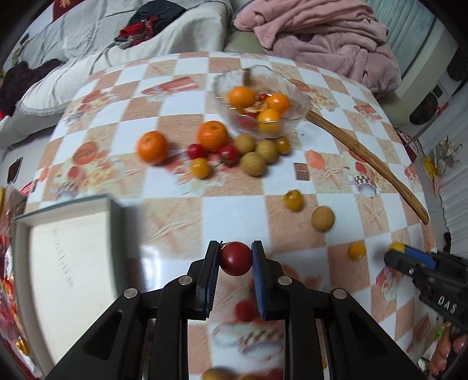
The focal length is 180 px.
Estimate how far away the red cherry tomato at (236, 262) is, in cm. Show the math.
Real size ≈ 2.2 cm
Edges: (236, 241), (236, 276)
Size in the image = 276 - 241 = 35 px
Depth = focal length · real size / size in the image = 180 · 2.2 / 35 = 11.3 cm
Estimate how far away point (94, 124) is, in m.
0.211
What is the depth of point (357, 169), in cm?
22.8
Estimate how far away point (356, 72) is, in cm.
39.9
